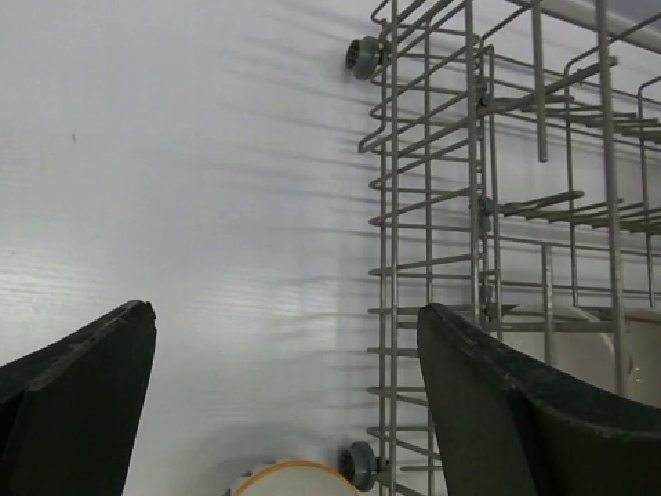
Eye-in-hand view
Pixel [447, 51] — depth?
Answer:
I'd say 51.8 centimetres.
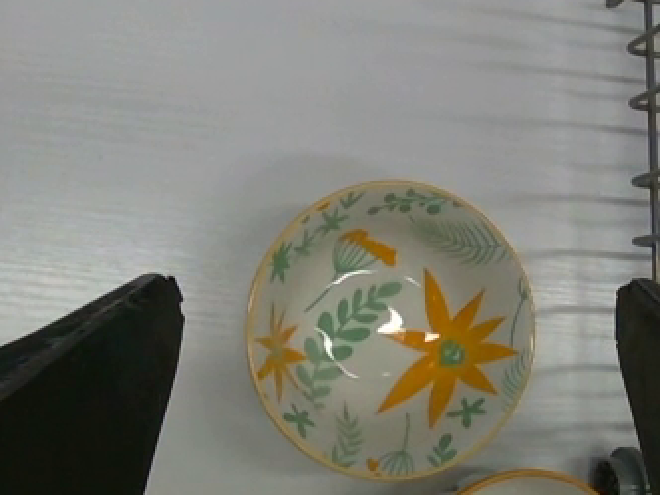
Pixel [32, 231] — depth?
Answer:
I'd say 34.9 centimetres.
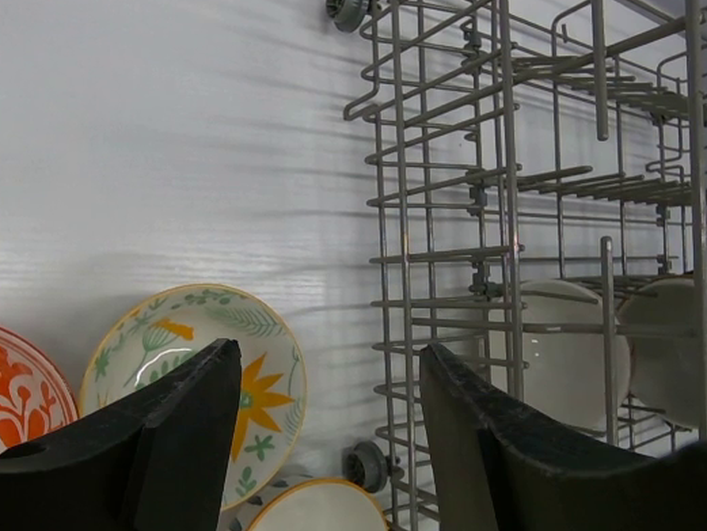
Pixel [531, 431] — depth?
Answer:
I'd say 8.1 centimetres.
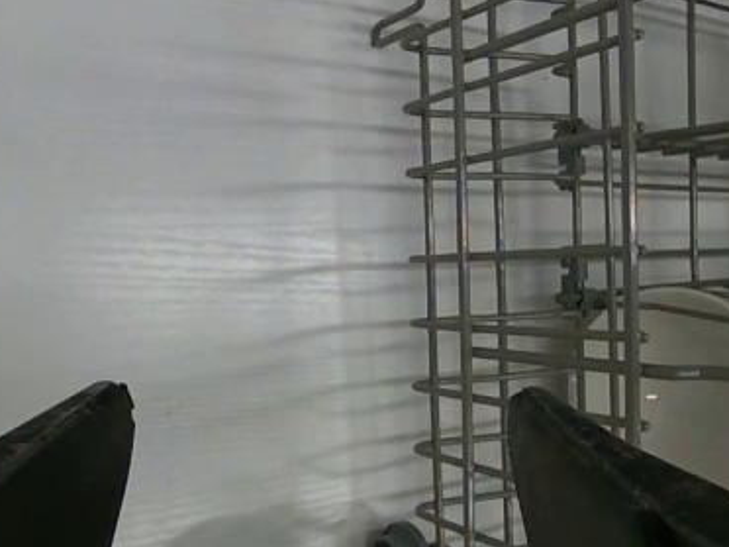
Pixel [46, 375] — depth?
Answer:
I'd say 29.6 centimetres.
